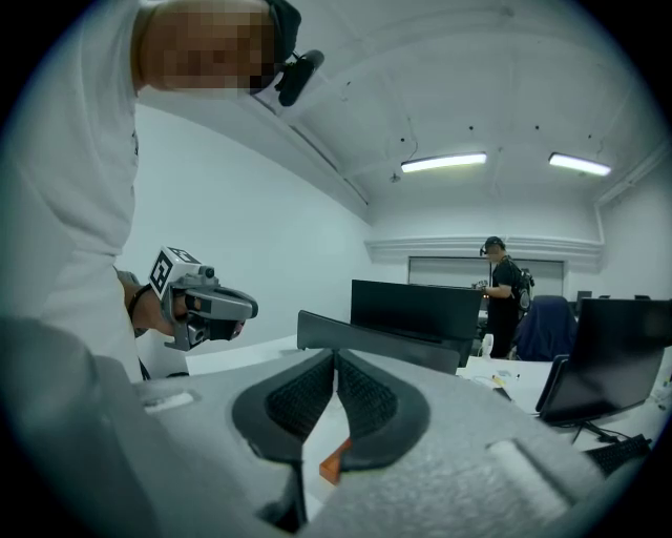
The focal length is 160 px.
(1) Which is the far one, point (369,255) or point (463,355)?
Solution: point (369,255)
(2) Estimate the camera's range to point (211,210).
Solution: 1.160 metres
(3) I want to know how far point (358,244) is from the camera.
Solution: 3.327 metres
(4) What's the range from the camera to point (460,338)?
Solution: 0.582 metres
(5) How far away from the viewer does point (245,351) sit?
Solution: 0.792 metres
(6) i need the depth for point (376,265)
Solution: 3.922 metres
